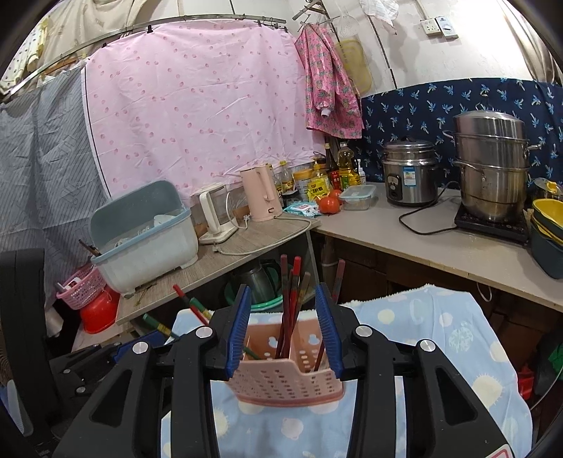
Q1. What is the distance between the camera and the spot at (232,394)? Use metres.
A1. 0.314 metres

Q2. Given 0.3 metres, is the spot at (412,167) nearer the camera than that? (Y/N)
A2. N

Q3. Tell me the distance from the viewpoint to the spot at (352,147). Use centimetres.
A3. 125.3 centimetres

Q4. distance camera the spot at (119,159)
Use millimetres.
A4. 685 millimetres

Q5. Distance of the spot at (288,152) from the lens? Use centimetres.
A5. 116.2 centimetres

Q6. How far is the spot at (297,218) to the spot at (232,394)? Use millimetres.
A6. 708 millimetres

